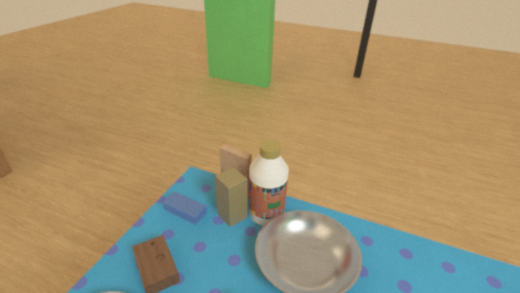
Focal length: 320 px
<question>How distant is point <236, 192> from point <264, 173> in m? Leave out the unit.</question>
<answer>0.053</answer>
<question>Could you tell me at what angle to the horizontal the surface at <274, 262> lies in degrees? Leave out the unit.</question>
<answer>28</answer>
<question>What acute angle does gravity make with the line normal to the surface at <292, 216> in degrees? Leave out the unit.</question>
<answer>58</answer>
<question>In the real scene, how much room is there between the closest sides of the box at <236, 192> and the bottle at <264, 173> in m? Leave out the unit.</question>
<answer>0.005</answer>
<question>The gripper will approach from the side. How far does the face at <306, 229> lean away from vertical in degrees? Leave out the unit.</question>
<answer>53</answer>
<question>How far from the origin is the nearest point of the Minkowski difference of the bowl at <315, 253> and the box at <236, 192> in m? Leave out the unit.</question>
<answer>0.048</answer>
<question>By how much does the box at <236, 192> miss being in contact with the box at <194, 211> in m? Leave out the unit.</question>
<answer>0.018</answer>
